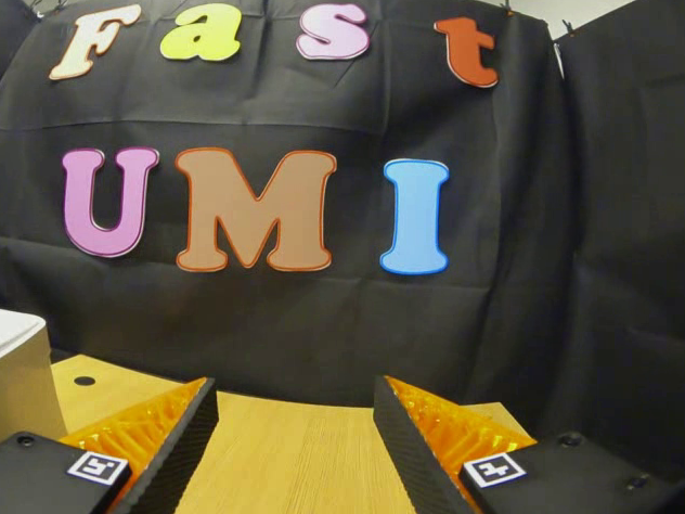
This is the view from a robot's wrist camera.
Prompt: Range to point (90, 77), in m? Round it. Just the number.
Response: 0.70

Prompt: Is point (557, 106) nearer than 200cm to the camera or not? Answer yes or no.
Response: Yes

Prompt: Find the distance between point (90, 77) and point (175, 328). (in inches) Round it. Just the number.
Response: 33

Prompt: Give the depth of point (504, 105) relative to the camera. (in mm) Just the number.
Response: 801

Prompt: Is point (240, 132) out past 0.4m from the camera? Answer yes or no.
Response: Yes

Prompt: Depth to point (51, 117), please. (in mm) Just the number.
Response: 665

